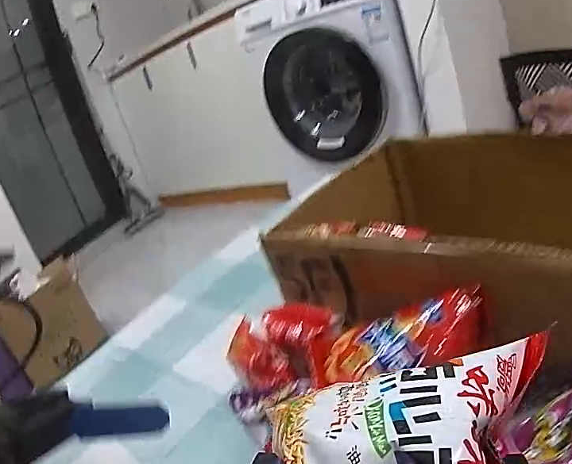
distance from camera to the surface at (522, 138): 29.9 centimeters
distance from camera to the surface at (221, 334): 42.2 centimeters
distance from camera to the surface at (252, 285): 48.4 centimeters
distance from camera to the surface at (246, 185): 234.2 centimeters
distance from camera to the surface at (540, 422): 16.8 centimeters
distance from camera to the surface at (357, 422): 10.5 centimeters
